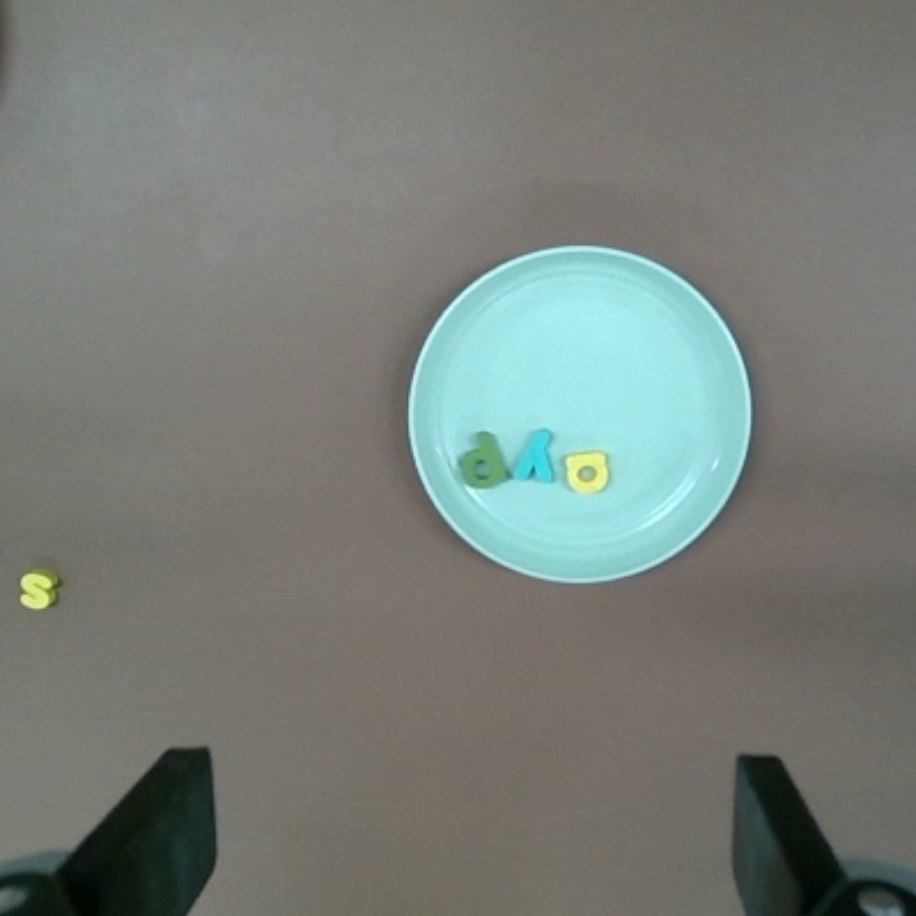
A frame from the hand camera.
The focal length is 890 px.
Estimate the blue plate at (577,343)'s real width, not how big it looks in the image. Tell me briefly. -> Around 19.7cm, I'd say.
